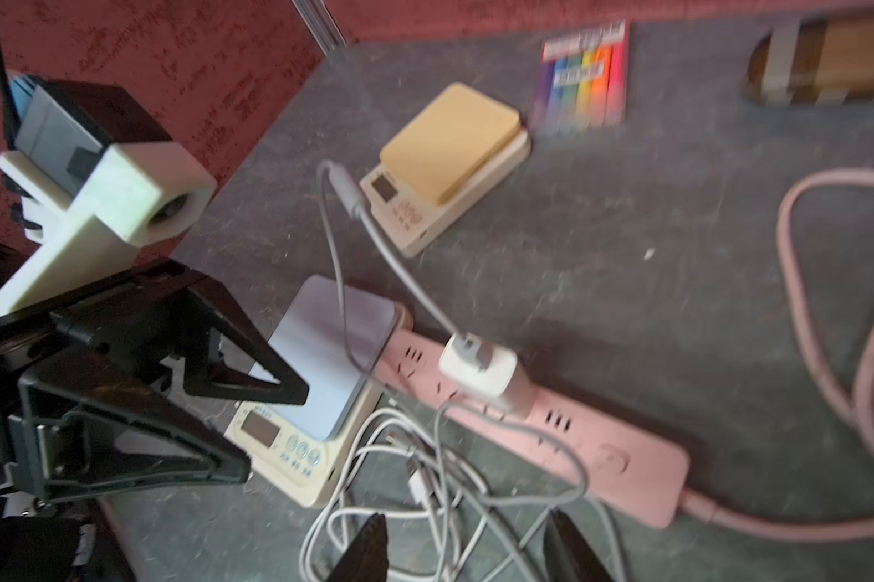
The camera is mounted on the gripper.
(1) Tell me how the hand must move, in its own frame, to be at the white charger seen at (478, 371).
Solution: right by 0.8 cm, down by 3.0 cm and forward by 11.9 cm
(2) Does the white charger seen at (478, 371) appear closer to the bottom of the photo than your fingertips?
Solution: nope
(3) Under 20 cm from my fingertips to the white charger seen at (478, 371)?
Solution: yep
